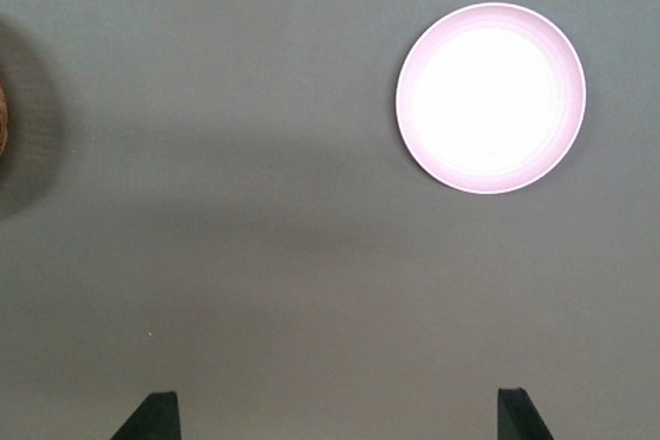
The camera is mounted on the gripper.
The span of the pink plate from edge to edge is 19.9cm.
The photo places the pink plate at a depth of 58.0cm.
